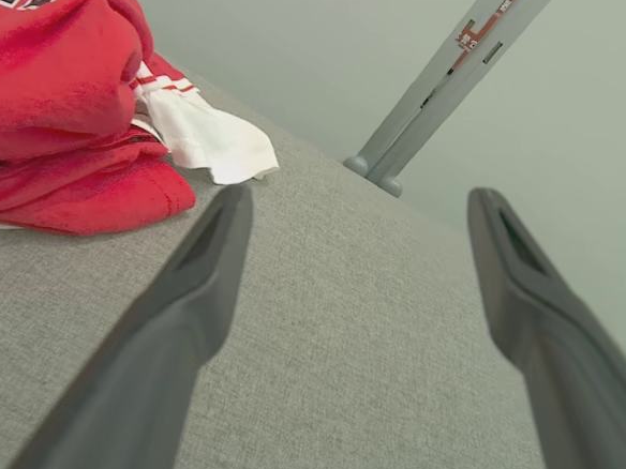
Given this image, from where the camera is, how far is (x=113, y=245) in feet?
0.864

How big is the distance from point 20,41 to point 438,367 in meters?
0.283

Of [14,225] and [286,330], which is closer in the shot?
[14,225]

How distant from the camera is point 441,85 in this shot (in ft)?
2.347

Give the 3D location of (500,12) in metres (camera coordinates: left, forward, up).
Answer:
(-0.246, 0.648, 0.293)

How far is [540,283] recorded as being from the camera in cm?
8.0

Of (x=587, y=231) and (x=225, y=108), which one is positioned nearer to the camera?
(x=225, y=108)

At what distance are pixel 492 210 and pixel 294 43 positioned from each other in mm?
659

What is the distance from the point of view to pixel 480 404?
0.330 meters

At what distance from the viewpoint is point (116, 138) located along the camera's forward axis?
0.865ft

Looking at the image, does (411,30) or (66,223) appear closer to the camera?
(66,223)

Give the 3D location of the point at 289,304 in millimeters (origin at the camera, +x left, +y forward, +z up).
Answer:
(13, 301, -39)

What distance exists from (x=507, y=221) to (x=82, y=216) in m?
0.209

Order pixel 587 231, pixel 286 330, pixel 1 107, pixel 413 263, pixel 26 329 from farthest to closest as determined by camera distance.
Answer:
pixel 587 231
pixel 413 263
pixel 286 330
pixel 26 329
pixel 1 107

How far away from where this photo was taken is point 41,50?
0.674ft

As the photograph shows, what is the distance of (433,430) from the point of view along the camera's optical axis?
0.295 meters

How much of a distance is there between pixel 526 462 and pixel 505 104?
536mm

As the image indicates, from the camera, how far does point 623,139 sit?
0.732 metres

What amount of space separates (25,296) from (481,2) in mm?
631

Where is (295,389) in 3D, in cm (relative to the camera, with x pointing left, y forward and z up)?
(0.8, 26.5, -7.5)

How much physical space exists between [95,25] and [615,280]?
0.922m

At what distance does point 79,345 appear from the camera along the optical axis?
22.4 centimetres

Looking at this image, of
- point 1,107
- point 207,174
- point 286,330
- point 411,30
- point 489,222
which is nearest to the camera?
point 489,222
